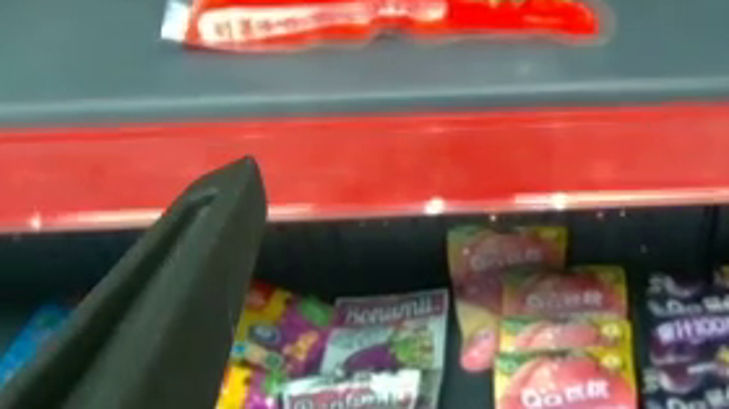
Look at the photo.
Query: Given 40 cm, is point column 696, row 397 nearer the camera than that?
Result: nope
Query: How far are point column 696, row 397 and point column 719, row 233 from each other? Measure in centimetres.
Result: 17.5 cm
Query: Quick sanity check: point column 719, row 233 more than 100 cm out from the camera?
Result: nope
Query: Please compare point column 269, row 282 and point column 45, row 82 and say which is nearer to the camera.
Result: point column 45, row 82
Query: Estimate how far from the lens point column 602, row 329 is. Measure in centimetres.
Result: 70.5 cm
